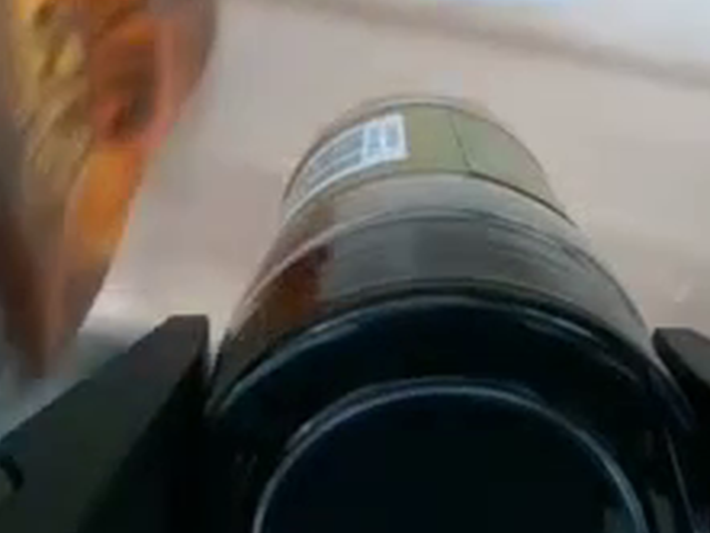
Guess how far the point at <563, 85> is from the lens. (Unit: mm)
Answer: 273 mm
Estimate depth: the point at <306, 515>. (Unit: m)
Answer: 0.081 m
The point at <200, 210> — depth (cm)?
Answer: 28.3 cm
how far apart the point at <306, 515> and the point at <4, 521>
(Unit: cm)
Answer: 2.4 cm
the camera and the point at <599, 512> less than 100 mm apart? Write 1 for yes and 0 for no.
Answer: 1
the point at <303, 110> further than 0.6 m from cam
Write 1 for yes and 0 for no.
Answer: 0
